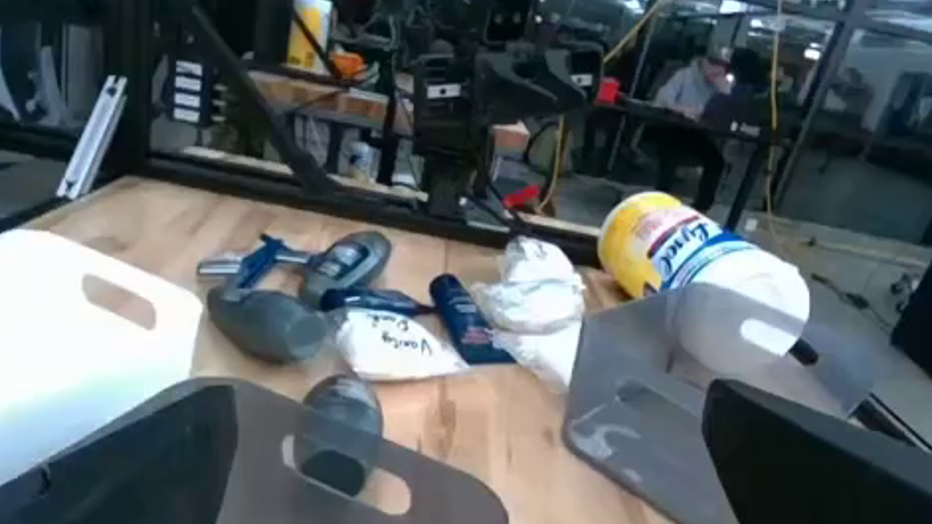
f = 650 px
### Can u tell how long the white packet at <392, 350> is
7.9 centimeters

